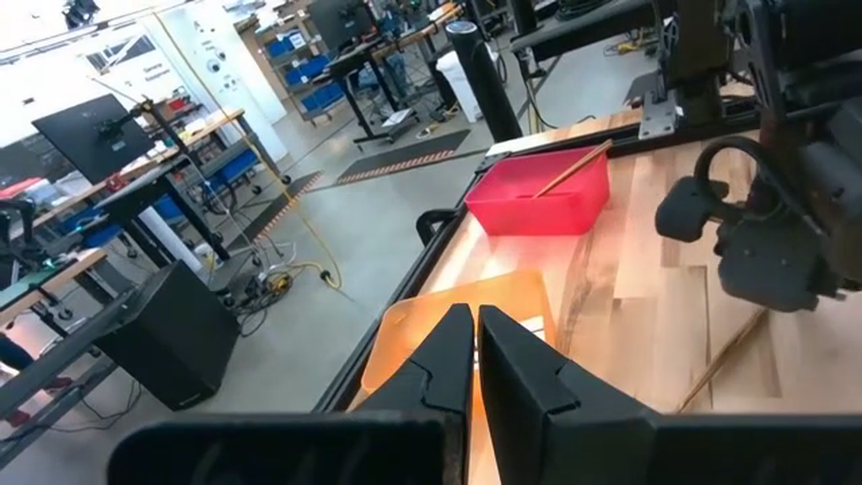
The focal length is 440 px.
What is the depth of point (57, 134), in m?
2.369
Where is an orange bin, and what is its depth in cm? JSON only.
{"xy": [513, 291], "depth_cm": 46.9}
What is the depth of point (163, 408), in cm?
235.6
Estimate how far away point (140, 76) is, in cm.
503.0
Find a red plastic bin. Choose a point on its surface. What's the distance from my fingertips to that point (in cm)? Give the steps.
Where the fingertips would meet: at (475, 322), depth ≈ 11.0 cm
Red plastic bin: at (513, 214), depth ≈ 61.5 cm
Ahead = object depth − fingertip depth = 61.5 − 11.0 = 50.5 cm
Right of the fingertips ≈ 10.1 cm
Down from the fingertips ≈ -6.3 cm
Straight-line distance = √(ahead² + right² + down²) = √(50.5² + 10.1² + (-6.3)²) = 51.9 cm
